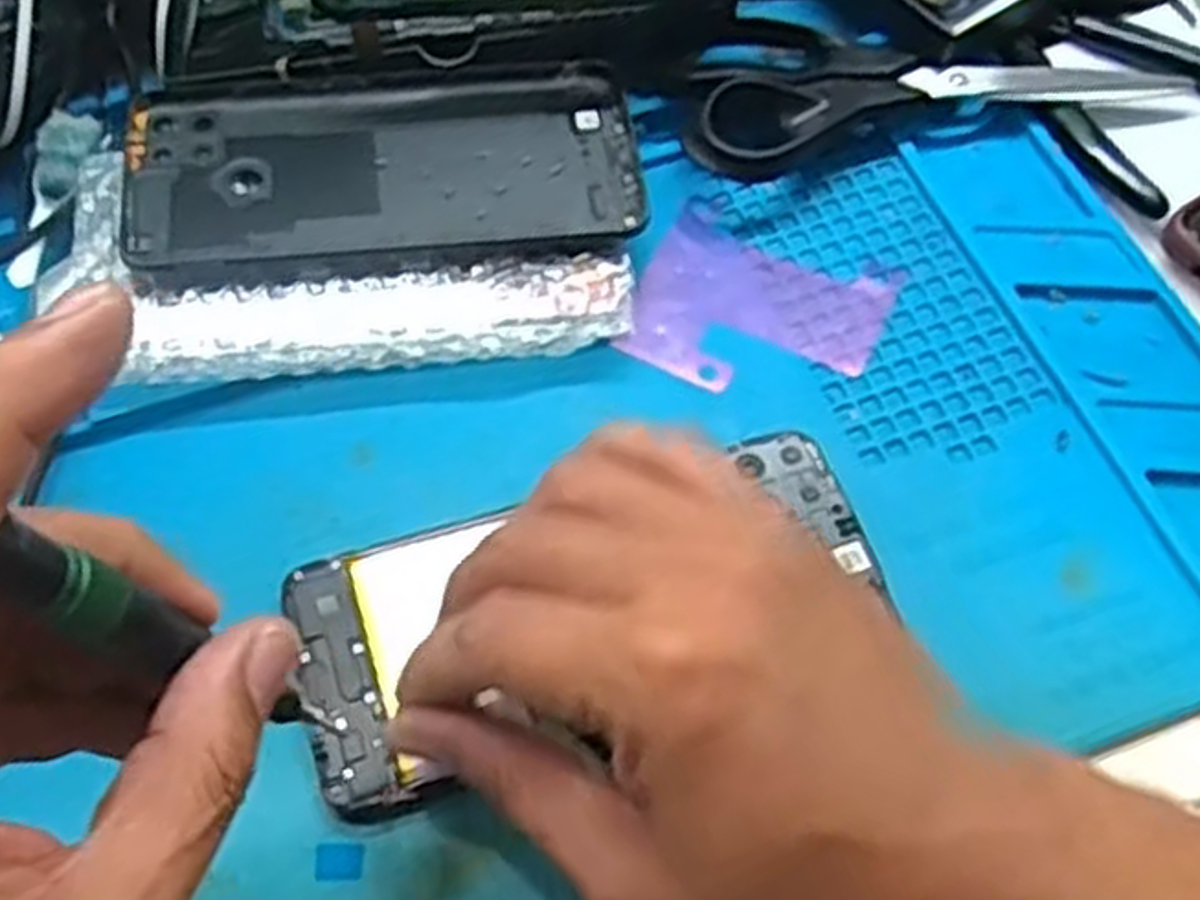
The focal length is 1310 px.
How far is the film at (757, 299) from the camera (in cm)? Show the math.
Edge pixels: (639, 277), (871, 356)
Real size ≈ 7.8 cm
Apparent size = √((871 − 639)² + (356 − 277)²) = 245 px
Distance from the camera = focal length × real size ÷ apparent size = 1310 × 7.8 ÷ 245 = 41.7 cm
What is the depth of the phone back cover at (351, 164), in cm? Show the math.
Edge pixels: (122, 198), (639, 158)
Real size ≈ 16.9 cm
Apparent size = √((639 − 122)² + (198 − 158)²) = 519 px
Distance from the camera = focal length × real size ÷ apparent size = 1310 × 16.9 ÷ 519 = 42.7 cm
